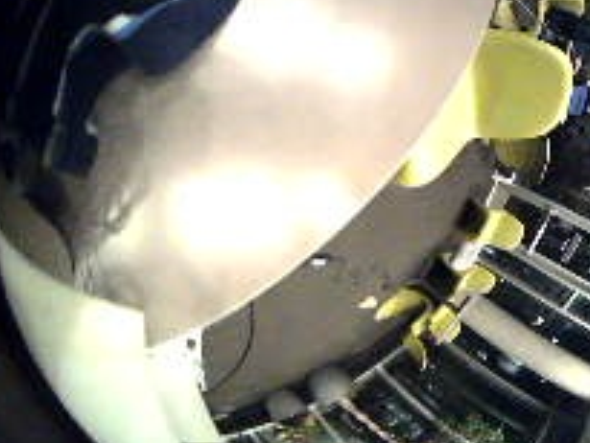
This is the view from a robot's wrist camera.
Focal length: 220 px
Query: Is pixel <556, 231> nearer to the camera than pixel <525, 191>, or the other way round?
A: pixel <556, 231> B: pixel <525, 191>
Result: B
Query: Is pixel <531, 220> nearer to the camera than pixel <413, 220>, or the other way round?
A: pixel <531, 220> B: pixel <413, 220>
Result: B
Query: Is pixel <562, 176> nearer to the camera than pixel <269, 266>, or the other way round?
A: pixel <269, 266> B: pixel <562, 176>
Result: A
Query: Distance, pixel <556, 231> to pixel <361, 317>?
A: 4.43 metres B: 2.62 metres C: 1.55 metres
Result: A
